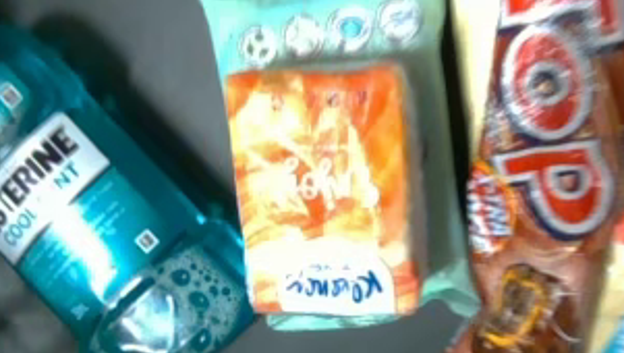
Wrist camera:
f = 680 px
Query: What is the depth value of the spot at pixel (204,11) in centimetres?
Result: 23.3 centimeters
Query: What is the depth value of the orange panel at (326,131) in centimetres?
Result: 19.3 centimeters
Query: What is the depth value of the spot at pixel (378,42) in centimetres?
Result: 20.9 centimeters
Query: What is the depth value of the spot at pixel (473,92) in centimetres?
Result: 21.1 centimeters
